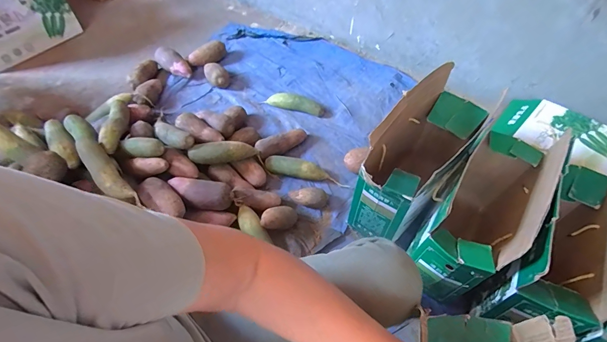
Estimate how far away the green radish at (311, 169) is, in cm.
101.1
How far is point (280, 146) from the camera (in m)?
1.025
